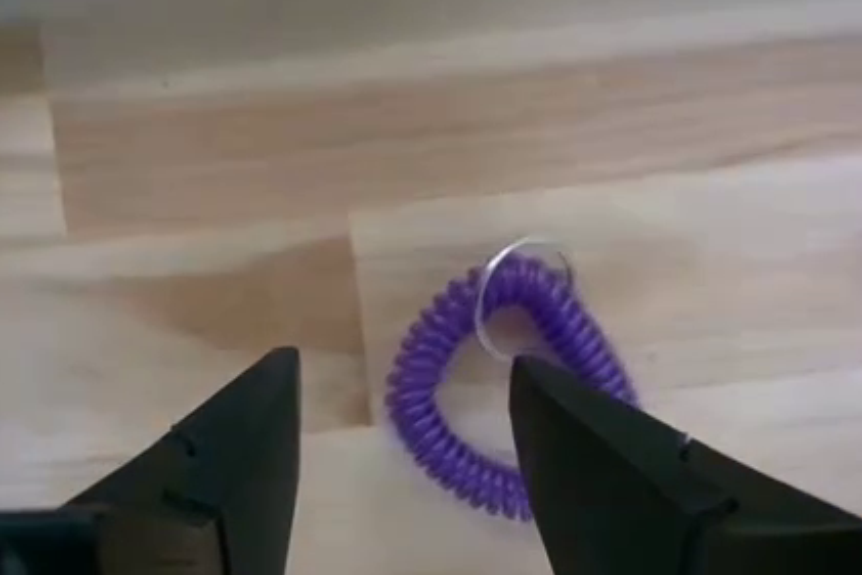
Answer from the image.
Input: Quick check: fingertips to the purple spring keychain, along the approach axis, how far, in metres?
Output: Around 0.030 metres to go.
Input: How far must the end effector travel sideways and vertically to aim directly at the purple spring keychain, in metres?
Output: 0.023 metres right and 0.006 metres up should do it.
